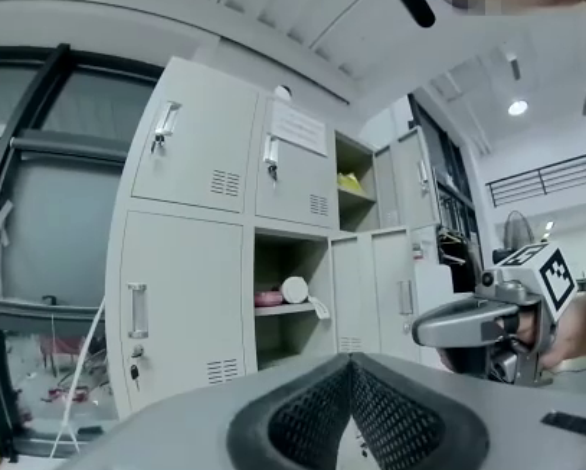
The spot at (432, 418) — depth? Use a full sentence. The spot at (432, 418) has a depth from the camera of 4.2cm.
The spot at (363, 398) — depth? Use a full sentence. The spot at (363, 398) has a depth from the camera of 7.8cm.
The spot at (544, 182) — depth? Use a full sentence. The spot at (544, 182) has a depth from the camera of 312.1cm.
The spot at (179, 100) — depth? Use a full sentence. The spot at (179, 100) has a depth from the camera of 53.1cm.
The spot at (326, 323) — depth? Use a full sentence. The spot at (326, 323) has a depth from the camera of 68.3cm.
